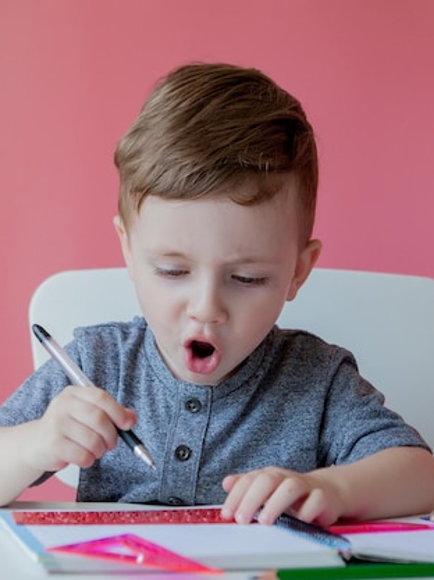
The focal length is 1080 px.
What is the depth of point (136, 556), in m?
0.613
